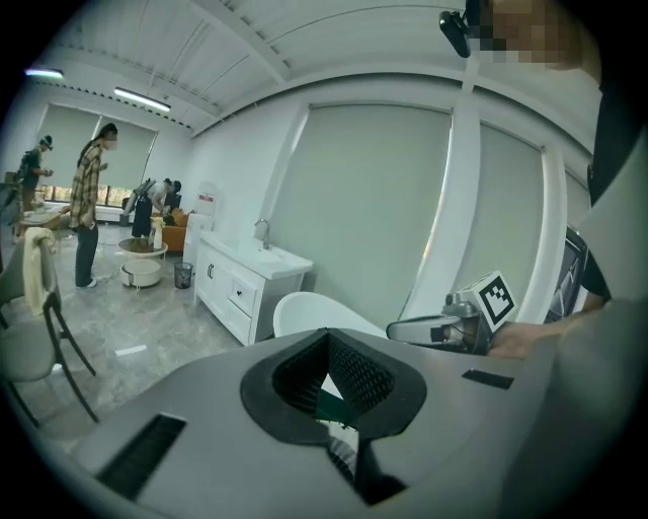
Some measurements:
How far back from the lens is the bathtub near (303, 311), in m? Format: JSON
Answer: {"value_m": 0.963}
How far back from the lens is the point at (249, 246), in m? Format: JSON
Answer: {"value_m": 1.469}
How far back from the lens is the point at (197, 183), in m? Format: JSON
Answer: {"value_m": 2.501}
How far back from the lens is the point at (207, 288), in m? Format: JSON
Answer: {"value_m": 1.211}
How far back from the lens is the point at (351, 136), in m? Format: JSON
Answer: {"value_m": 1.333}
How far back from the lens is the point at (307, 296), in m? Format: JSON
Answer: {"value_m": 1.037}
